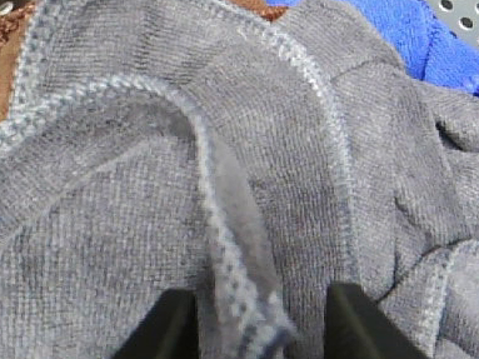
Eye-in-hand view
Horizontal side of the blue cloth at 435,55 where the fingertips appear: left
The vertical direction in the image that takes the gripper away from the blue cloth at 435,55 is down.
